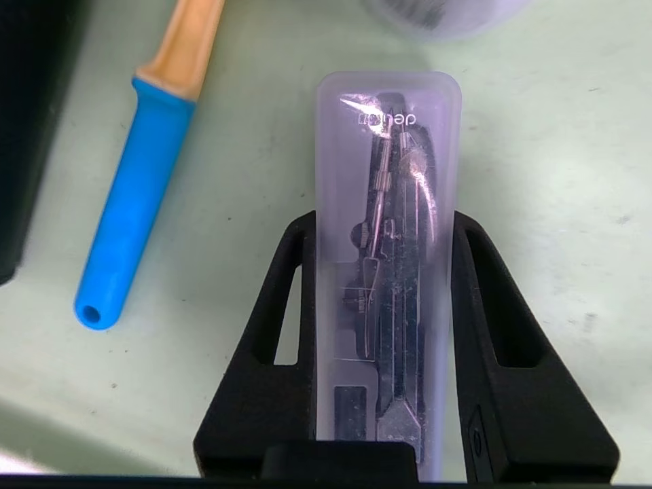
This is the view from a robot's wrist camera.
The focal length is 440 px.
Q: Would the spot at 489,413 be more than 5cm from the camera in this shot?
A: yes
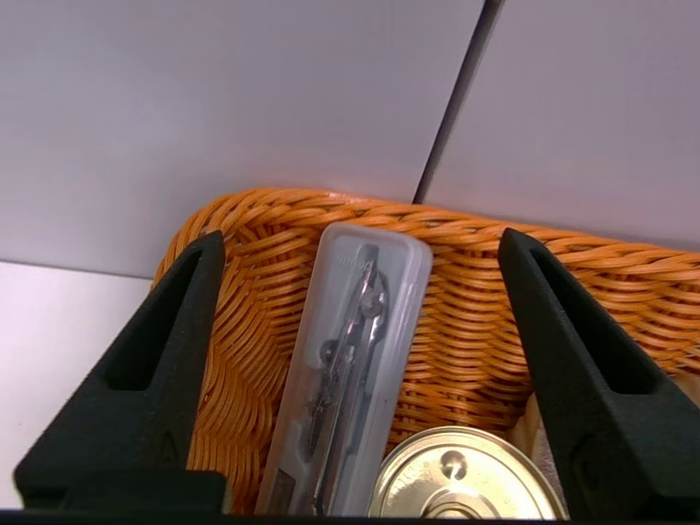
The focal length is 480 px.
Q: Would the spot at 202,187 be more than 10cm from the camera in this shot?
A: yes
